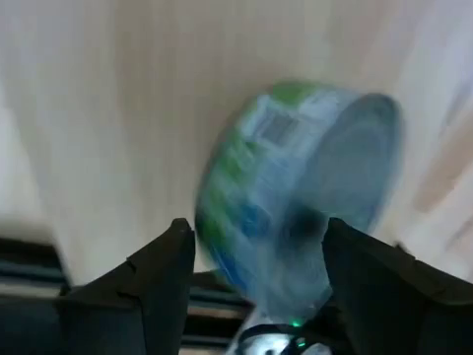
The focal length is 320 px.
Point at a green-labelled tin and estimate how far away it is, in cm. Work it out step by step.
Location: (305, 187)
Edge pixels: (231, 286), (350, 90)
Apparent size = √((350 - 231)² + (286 - 90)²) = 229 px
True size ≈ 8.1 cm
Depth = focal length · true size / apparent size = 320 · 8.1 / 229 = 11.3 cm
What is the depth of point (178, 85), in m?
0.128
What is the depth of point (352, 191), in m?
0.120
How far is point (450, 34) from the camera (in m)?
0.137
